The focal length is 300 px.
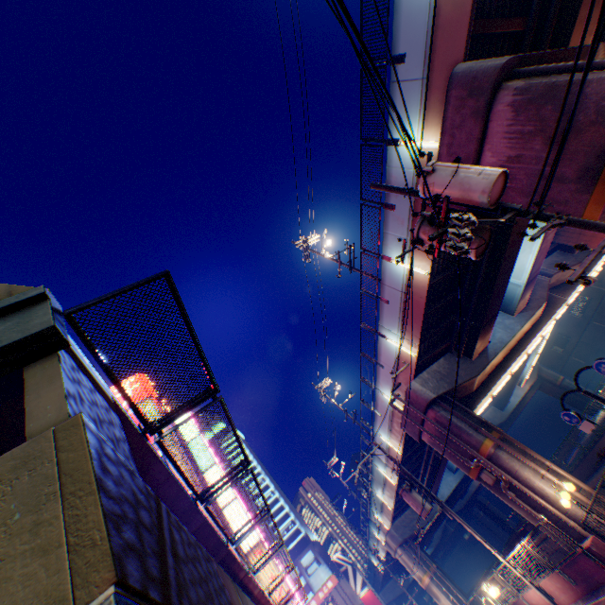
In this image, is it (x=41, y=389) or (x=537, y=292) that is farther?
(x=537, y=292)

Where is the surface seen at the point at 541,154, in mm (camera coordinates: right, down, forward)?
(6183, -3832, 7836)

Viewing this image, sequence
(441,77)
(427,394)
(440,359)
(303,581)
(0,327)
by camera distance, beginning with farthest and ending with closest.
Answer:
(303,581)
(440,359)
(427,394)
(441,77)
(0,327)

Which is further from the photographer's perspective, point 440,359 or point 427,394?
point 440,359

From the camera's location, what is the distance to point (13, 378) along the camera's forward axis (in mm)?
3215

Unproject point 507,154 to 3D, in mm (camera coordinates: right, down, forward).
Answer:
(5682, -4107, 8398)

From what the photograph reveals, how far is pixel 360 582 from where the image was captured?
121 feet

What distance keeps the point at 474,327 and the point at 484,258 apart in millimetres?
4339

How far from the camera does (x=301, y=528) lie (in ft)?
211

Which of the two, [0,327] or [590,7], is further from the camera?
[590,7]

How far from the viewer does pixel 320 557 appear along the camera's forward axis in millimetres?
60094

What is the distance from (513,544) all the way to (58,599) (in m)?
42.9

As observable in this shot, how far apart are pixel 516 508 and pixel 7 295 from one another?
19915 mm

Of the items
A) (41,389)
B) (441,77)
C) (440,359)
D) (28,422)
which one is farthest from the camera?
(440,359)

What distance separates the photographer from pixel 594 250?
5.14m

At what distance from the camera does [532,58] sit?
7.98m

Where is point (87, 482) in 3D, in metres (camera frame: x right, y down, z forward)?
(-1.10, 0.92, 1.54)

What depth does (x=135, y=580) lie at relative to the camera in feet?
4.41

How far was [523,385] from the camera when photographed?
40781 mm

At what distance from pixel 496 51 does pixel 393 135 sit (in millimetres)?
3822

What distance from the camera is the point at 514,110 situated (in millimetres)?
7852

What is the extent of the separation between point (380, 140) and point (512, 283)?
44.7 feet

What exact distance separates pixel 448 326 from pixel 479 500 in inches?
2783
